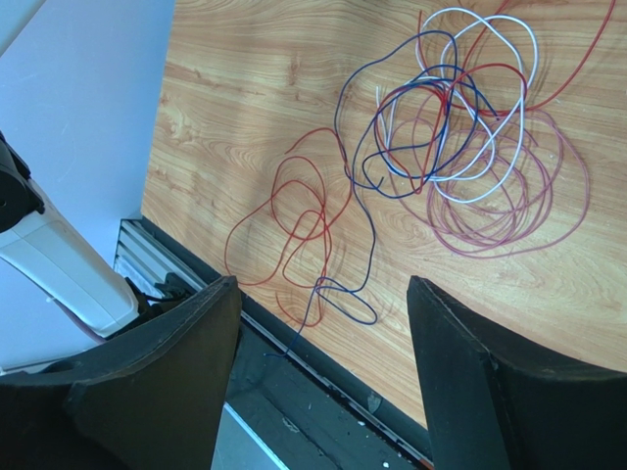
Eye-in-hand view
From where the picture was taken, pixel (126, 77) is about 70.6 cm away.
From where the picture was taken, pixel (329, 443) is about 45.7 cm away.
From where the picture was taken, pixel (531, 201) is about 31.6 cm away.
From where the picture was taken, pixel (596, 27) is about 28.5 cm away.
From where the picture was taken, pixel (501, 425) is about 6.8 cm away.
